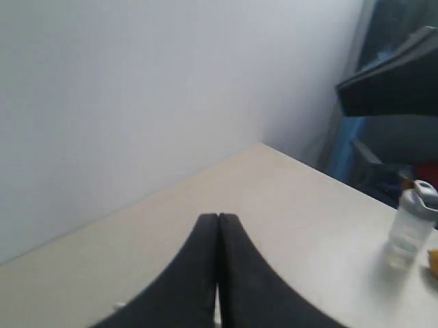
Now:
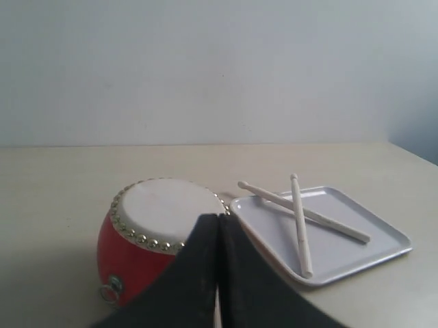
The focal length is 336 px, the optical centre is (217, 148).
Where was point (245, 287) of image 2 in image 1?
on the gripper
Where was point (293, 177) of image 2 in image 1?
hidden
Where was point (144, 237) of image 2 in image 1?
out of view
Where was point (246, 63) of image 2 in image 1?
[92, 139]
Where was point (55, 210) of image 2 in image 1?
out of view
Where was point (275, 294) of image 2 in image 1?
on the gripper
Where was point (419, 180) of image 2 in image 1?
[291, 198]
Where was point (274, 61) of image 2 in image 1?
[126, 125]
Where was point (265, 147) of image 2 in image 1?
[141, 208]
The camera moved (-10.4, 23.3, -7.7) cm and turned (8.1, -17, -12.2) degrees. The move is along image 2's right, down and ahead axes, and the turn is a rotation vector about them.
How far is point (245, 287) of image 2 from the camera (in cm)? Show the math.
In image 1: it moves with the camera, so can't triangulate
Depth by eye ≈ 7.3 cm
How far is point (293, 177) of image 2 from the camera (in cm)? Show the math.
In image 1: hidden, so can't triangulate
Depth by eye ≈ 62.4 cm
